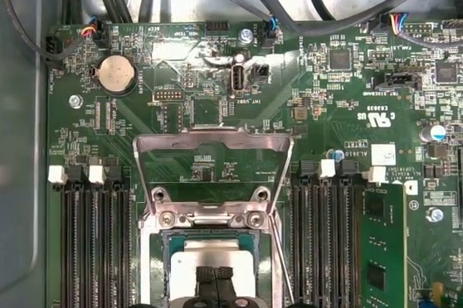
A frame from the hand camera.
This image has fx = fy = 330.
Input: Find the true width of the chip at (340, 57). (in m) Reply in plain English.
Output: Best guess: 0.011 metres.
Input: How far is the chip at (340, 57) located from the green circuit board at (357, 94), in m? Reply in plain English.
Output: That's roughly 0.022 metres.
